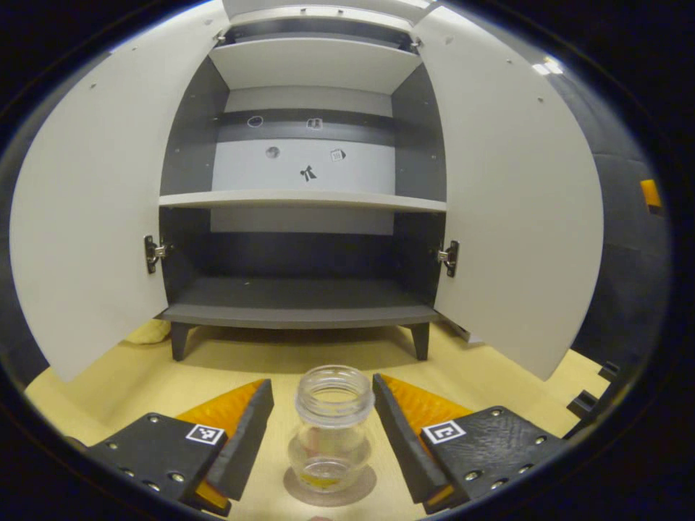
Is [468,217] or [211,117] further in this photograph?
[211,117]

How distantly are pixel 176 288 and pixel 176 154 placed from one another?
29.9cm

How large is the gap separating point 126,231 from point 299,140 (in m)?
0.52

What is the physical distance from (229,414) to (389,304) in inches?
14.76

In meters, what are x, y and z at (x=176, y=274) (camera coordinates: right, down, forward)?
(-0.319, 0.029, 0.348)

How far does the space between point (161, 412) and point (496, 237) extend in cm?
58.2

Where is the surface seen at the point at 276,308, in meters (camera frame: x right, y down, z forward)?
(-0.123, 0.096, 0.382)

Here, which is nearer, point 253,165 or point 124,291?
point 124,291

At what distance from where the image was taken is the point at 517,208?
8.64 inches

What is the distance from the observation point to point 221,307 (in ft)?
1.16

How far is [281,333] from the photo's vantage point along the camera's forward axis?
510 millimetres

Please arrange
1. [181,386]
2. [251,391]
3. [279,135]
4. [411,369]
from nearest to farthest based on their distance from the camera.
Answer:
[251,391] → [181,386] → [411,369] → [279,135]

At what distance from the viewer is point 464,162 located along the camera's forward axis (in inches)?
12.35

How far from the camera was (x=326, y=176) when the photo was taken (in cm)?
60.6

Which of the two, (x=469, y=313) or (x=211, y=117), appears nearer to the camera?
(x=469, y=313)

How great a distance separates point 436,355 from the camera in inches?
18.28

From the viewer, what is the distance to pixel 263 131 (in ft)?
1.73

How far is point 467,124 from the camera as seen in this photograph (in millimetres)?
280

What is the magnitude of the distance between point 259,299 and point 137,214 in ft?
0.92

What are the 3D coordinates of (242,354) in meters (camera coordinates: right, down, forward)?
(-0.215, 0.225, 0.410)

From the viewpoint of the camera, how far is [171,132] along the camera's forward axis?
0.867ft

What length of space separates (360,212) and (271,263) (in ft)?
0.91

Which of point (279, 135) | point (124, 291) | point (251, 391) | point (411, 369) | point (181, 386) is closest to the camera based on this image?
point (251, 391)
